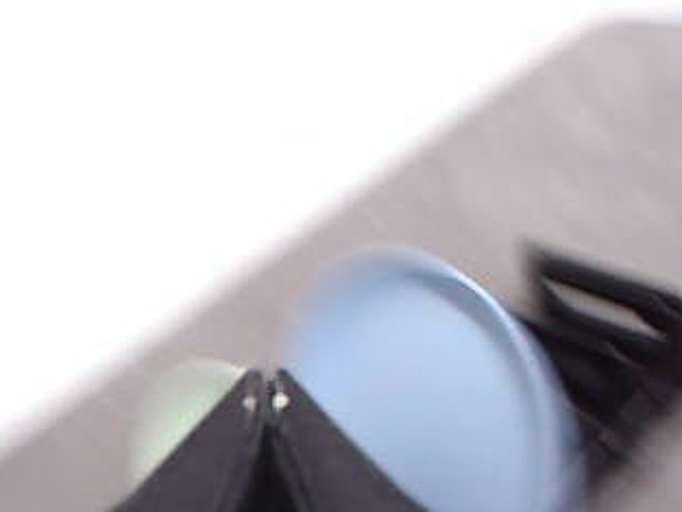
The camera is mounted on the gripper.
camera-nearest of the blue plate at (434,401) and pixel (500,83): the blue plate at (434,401)
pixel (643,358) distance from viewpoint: 64.9 centimeters
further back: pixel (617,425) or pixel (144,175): pixel (144,175)
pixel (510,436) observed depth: 54.0 centimeters
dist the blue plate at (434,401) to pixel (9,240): 39.0 centimeters
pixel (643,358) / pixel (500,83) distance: 49.4 centimeters
